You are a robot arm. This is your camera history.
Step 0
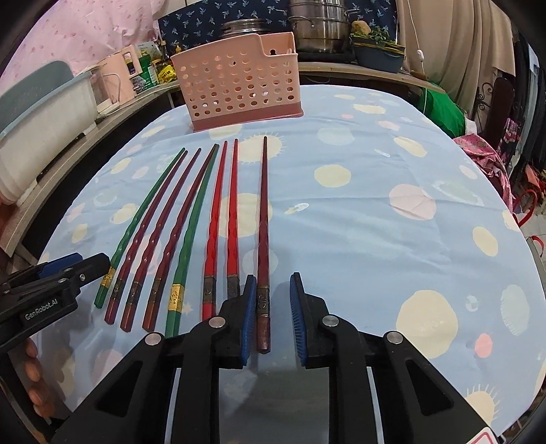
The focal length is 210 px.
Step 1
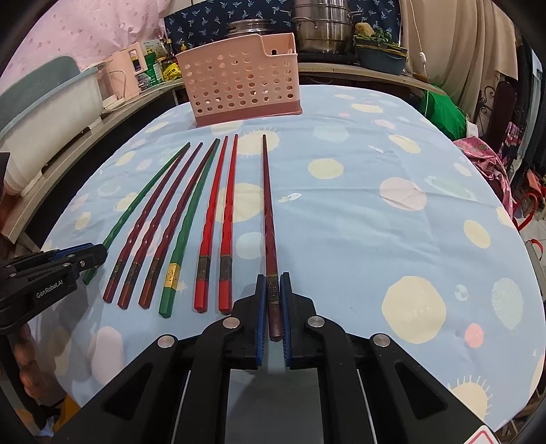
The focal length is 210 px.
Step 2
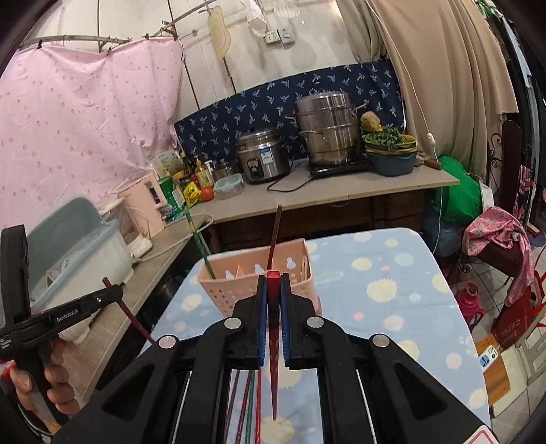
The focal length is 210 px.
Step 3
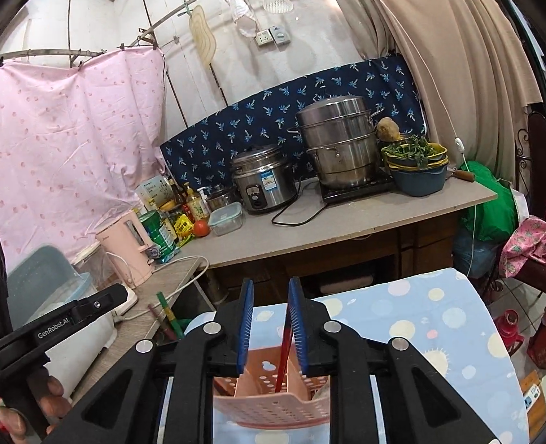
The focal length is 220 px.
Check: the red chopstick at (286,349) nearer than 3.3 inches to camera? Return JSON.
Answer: {"answer": false}
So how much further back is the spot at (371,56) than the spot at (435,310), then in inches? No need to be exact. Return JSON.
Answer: {"answer_in": 22}
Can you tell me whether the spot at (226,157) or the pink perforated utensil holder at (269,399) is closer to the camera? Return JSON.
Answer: {"answer": "pink perforated utensil holder at (269,399)"}
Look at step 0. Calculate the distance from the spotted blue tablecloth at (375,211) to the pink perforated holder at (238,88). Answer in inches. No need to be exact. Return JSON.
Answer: {"answer_in": 10}
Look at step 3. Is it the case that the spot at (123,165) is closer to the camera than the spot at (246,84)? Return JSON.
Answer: {"answer": true}
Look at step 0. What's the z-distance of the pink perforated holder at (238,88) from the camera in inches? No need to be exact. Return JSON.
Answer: {"answer_in": 10}
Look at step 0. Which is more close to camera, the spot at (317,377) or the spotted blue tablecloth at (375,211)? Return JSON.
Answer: {"answer": "spot at (317,377)"}
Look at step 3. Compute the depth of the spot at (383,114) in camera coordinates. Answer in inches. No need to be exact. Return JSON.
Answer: {"answer_in": 35}
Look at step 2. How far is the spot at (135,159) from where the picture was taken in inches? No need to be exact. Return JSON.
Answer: {"answer_in": 36}
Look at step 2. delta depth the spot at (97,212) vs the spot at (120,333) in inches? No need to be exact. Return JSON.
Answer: {"answer_in": 7}
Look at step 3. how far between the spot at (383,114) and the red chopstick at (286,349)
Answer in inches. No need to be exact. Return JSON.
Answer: {"answer_in": 43}
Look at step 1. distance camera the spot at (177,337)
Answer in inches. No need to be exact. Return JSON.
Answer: {"answer_in": 4}
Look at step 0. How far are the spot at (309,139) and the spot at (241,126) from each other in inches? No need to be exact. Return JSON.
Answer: {"answer_in": 4}
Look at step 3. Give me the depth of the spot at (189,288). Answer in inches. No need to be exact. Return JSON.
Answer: {"answer_in": 29}
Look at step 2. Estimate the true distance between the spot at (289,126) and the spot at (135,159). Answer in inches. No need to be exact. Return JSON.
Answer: {"answer_in": 35}
